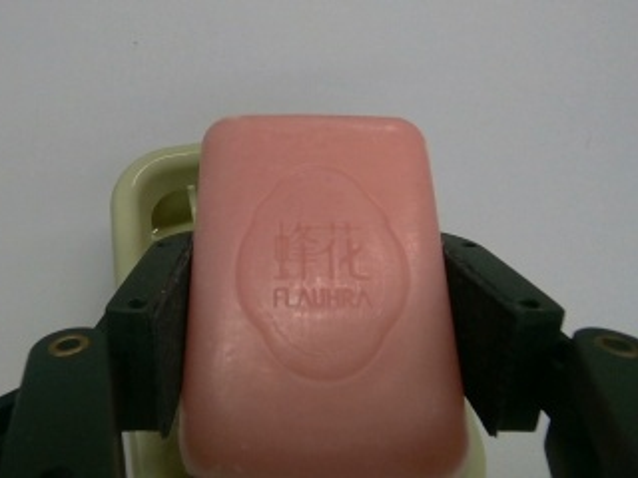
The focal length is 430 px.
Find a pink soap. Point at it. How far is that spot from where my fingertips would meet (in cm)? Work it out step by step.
Where the fingertips would meet: pixel (302, 267), depth ≈ 11.4 cm
Pink soap: pixel (321, 387), depth ≈ 7.2 cm
Ahead = object depth - fingertip depth = 7.2 - 11.4 = -4.2 cm
Right of the fingertips ≈ 0.0 cm
Down from the fingertips ≈ 1.7 cm
Distance = √(ahead² + right² + down²) = √((-4.2)² + 0.0² + 1.7²) = 4.5 cm
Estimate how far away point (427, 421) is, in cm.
7.1
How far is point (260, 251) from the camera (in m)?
0.08
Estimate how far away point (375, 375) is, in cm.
7.3
